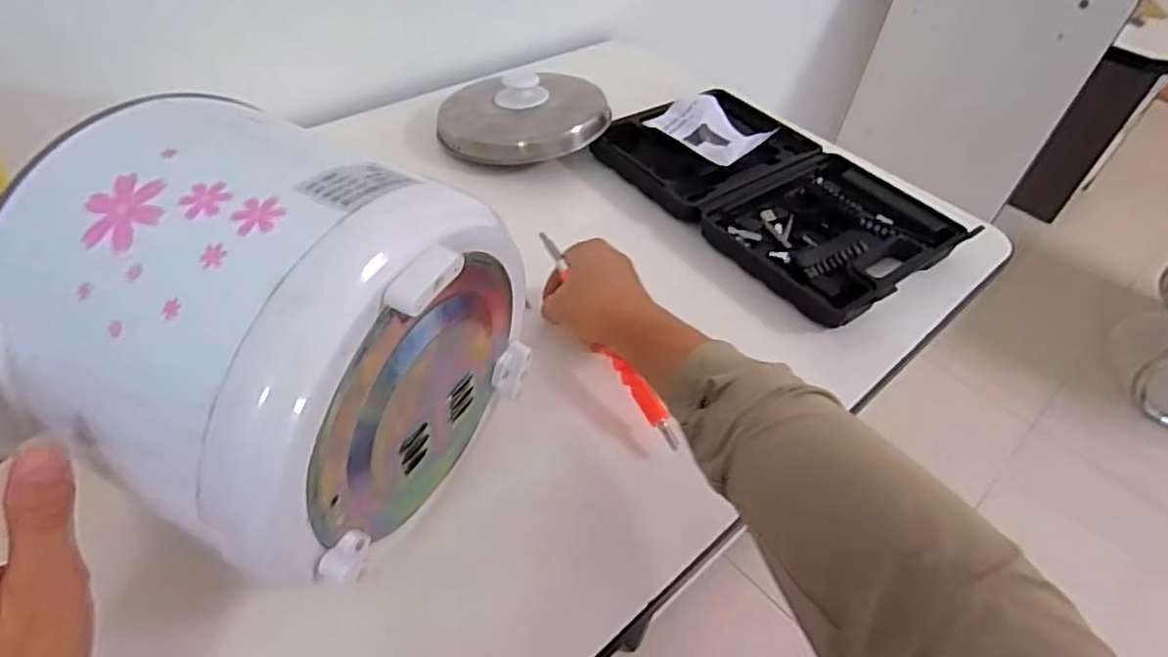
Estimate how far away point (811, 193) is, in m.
0.634
